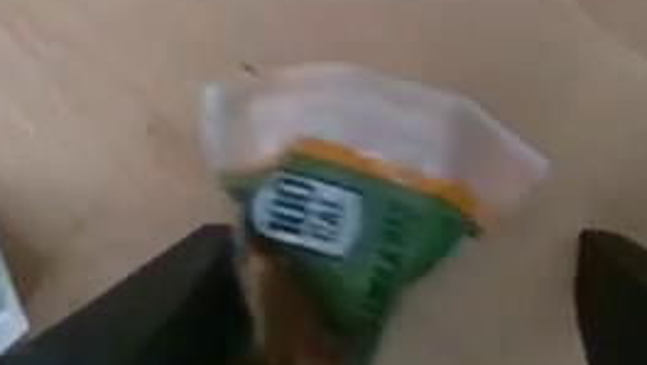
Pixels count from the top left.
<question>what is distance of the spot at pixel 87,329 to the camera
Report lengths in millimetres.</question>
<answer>About 72 millimetres.</answer>
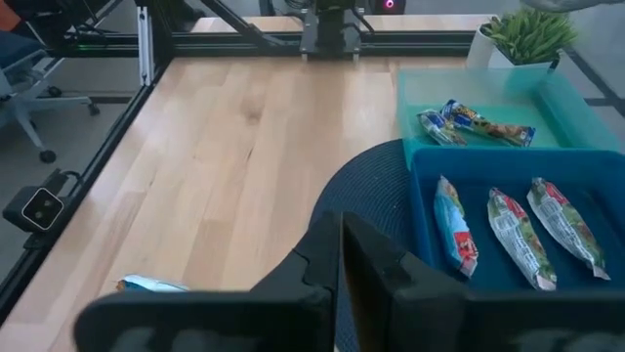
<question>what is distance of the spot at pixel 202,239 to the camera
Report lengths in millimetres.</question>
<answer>About 412 millimetres.</answer>
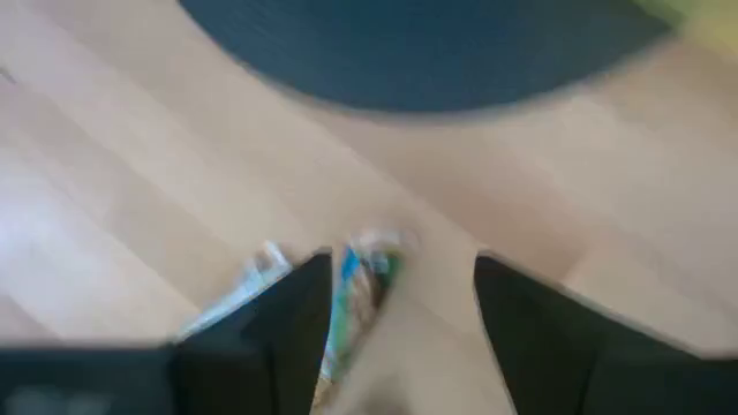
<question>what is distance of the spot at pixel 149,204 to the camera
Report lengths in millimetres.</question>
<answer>About 257 millimetres.</answer>
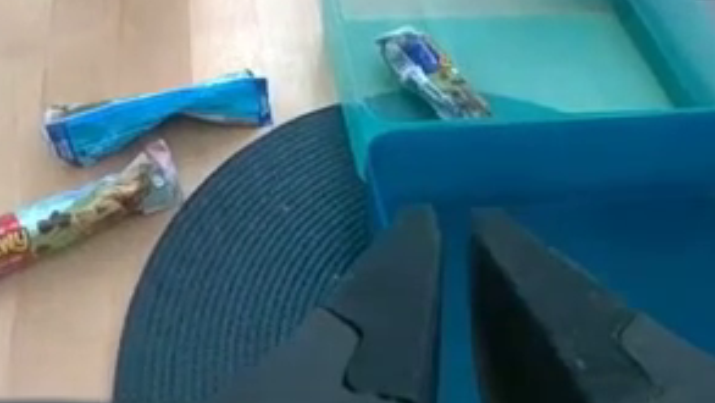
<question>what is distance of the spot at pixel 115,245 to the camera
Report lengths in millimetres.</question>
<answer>About 444 millimetres.</answer>
